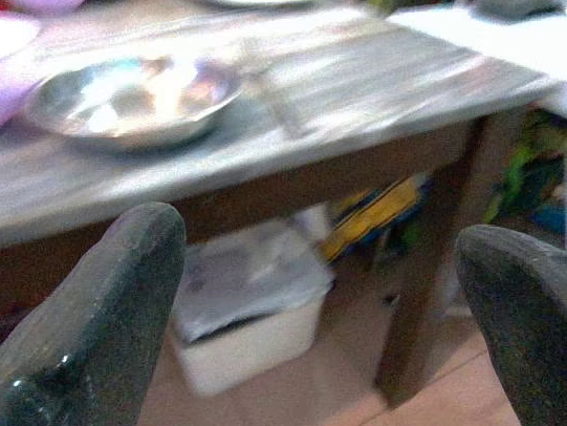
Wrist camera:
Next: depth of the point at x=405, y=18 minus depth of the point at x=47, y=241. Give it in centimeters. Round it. 31 cm behind.
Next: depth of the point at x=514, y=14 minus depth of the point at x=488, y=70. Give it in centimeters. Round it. 18 cm behind.
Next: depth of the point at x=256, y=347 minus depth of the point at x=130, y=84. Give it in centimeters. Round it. 50 cm behind.
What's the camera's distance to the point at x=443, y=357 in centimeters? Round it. I'd estimate 96 cm.
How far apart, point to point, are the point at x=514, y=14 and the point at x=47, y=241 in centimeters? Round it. 67 cm or so.
